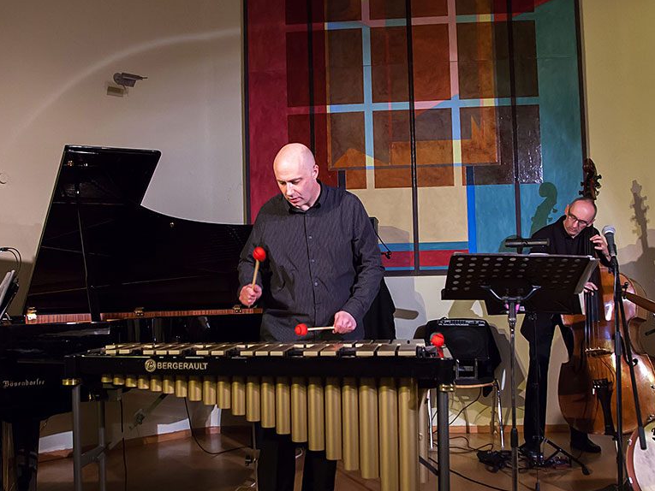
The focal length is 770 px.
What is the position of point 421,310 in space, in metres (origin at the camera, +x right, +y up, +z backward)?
(0.74, -0.51, -6.03)

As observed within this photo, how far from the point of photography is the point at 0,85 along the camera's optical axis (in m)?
5.42

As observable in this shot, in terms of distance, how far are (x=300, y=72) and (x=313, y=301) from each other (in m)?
3.46

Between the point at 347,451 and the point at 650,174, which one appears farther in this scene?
the point at 650,174

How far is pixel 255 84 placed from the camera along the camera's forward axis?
631 centimetres

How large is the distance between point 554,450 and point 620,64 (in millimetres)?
2942

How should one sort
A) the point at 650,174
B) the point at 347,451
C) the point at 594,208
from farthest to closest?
the point at 650,174, the point at 594,208, the point at 347,451

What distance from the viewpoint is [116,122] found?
5965 mm

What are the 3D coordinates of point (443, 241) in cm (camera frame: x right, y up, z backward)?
(91, 3, -606)

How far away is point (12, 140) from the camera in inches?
214

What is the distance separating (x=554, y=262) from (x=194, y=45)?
14.0ft

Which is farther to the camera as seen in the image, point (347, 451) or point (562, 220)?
point (562, 220)

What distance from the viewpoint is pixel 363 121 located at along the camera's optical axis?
6175mm

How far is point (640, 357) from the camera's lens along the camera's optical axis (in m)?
4.19

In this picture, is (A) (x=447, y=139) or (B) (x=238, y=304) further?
(A) (x=447, y=139)

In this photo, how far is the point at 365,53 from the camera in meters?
6.21

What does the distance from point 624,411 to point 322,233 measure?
2.08 metres

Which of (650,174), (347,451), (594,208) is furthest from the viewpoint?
(650,174)

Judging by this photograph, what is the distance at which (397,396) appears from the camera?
8.78 ft

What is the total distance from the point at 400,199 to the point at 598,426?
2.49 meters

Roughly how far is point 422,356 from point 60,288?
2.44m

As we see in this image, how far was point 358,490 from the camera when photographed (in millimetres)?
4296

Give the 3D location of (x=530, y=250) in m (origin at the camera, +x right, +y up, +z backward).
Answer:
(1.41, -0.03, -5.35)
